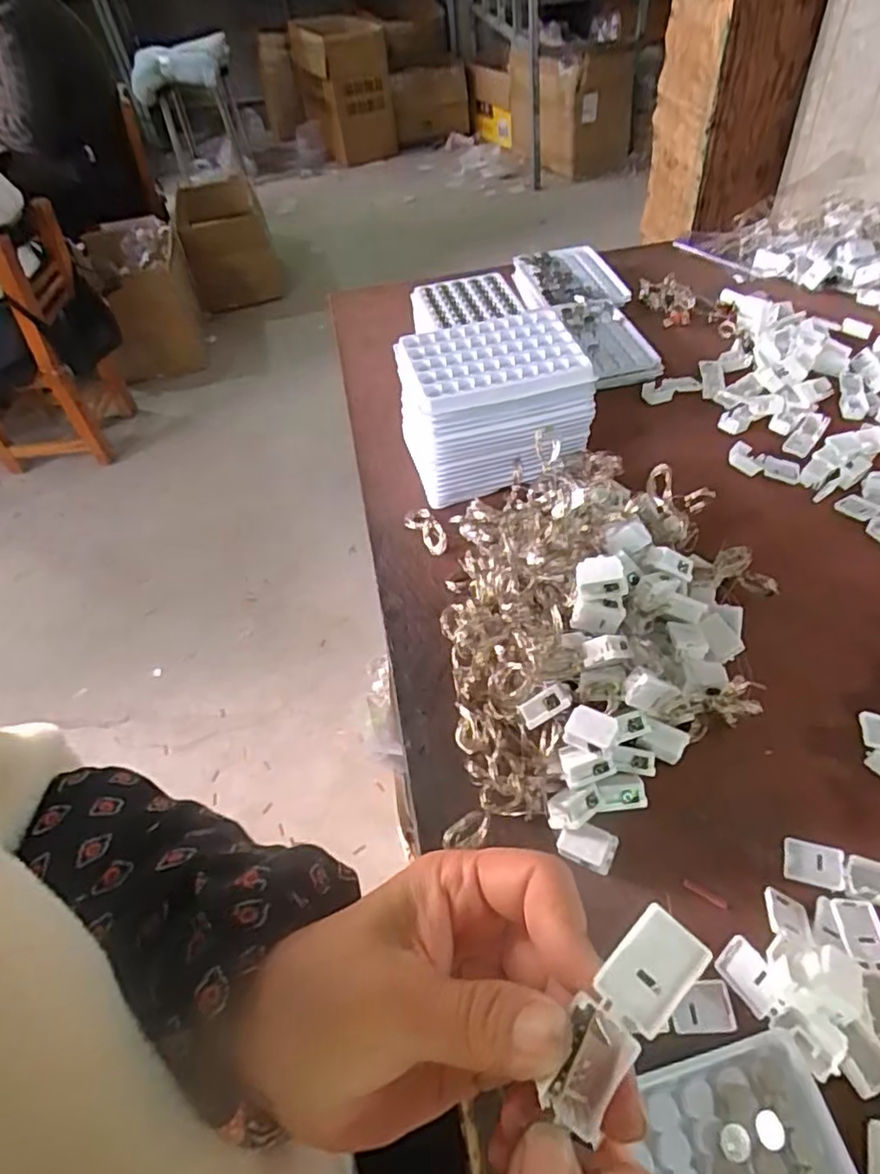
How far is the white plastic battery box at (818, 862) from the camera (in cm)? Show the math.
Edges: (783, 858), (845, 873)
True span ≈ 3.2 cm
Span in the image = √((845 - 783)² + (873 - 858)²) = 64 px
Focal length ≈ 640 px
Distance from the camera = focal length · true span / span in the image = 640 · 3.2 / 64 = 32.0 cm
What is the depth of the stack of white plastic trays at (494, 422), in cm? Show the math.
Edges: (402, 427), (595, 388)
True span ≈ 15.3 cm
Span in the image = √((595 - 402)² + (427 - 388)²) = 197 px
Distance from the camera = focal length · true span / span in the image = 640 · 15.3 / 197 = 49.7 cm
